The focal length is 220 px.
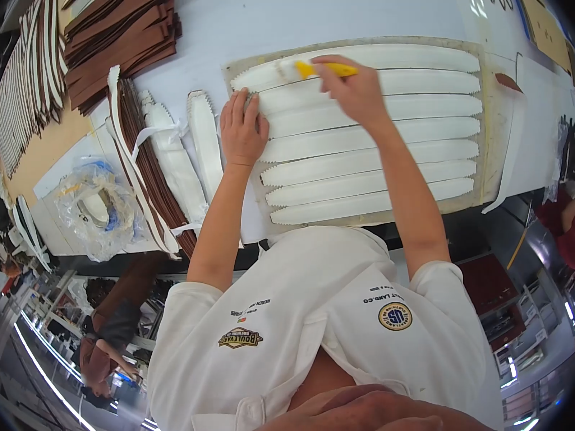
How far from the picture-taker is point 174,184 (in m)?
0.48

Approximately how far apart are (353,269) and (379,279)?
4.9 cm

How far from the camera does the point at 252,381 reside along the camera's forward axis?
0.17 metres

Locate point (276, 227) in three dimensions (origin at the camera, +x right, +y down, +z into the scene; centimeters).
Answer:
(-2.9, 3.0, 57.0)

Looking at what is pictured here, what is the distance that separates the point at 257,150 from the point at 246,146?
30 mm

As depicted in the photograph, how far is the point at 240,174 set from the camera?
42.9cm

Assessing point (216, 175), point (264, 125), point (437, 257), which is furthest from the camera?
point (216, 175)

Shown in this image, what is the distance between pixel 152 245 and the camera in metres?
0.64

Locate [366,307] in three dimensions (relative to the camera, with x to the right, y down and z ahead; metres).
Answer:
(0.093, 0.107, 0.232)

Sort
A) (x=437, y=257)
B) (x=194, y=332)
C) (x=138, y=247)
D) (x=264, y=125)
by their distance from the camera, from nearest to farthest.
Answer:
1. (x=194, y=332)
2. (x=437, y=257)
3. (x=264, y=125)
4. (x=138, y=247)

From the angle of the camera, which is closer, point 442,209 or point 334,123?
point 334,123

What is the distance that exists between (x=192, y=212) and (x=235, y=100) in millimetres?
298

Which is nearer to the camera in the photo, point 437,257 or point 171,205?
point 437,257

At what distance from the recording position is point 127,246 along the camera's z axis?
629 mm

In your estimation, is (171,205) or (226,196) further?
(171,205)

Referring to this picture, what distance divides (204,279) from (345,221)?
36.0 centimetres

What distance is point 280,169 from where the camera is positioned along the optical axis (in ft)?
1.58

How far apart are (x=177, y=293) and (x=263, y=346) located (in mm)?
164

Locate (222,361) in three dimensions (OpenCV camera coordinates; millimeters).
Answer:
(-65, 153, 186)

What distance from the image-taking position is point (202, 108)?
0.39m

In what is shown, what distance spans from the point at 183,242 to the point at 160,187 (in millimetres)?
157

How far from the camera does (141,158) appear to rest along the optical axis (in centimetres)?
41.3

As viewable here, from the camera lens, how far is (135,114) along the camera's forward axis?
36.0 centimetres
